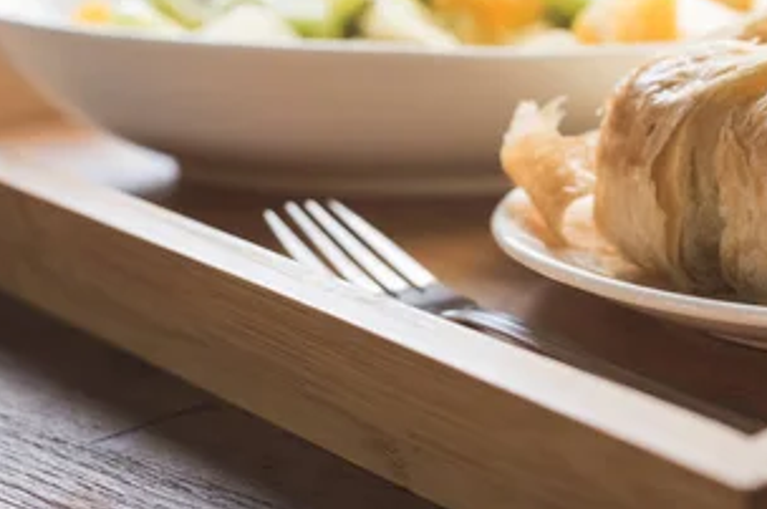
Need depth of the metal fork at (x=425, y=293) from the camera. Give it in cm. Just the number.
55.8
